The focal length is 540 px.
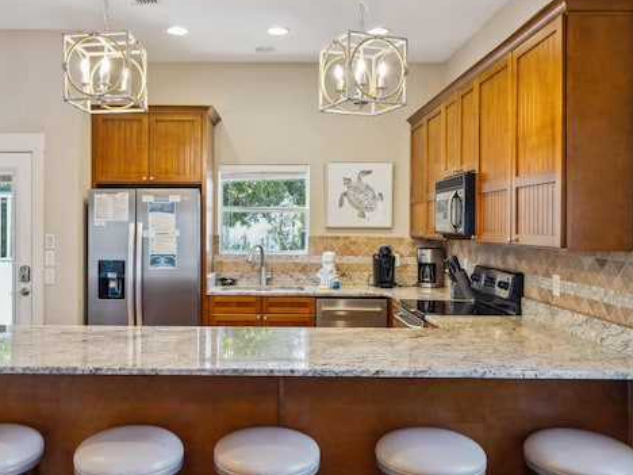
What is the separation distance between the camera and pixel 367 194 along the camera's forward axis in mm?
5248

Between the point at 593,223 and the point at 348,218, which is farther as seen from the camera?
the point at 348,218

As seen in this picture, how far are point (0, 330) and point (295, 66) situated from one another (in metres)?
3.59

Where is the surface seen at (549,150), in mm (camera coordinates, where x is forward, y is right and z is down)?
(2522, 1047, -392)

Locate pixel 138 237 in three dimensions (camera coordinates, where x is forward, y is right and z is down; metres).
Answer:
(4.30, -1.45, 0.00)

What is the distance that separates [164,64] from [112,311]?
94.7 inches

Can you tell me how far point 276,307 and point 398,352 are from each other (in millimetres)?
2407

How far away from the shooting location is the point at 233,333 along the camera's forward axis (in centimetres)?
269

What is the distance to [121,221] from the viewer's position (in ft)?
14.1

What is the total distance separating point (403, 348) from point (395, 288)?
2.59 metres

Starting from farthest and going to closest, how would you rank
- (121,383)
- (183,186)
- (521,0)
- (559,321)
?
1. (183,186)
2. (521,0)
3. (559,321)
4. (121,383)

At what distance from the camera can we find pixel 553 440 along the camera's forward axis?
82.6 inches

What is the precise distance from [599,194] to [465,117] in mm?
1359

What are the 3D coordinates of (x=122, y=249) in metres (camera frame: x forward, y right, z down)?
(4.29, -1.58, 0.10)

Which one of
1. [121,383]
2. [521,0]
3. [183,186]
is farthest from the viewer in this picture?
[183,186]

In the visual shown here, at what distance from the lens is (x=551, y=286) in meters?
3.17

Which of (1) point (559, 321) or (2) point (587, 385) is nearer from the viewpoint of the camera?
(2) point (587, 385)

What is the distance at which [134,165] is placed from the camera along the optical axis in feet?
14.8

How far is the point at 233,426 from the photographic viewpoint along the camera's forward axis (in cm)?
225

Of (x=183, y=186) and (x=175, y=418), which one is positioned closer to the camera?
(x=175, y=418)

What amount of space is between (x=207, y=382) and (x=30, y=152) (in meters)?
3.02

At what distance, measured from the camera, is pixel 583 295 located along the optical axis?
9.27 feet

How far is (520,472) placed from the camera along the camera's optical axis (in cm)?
232
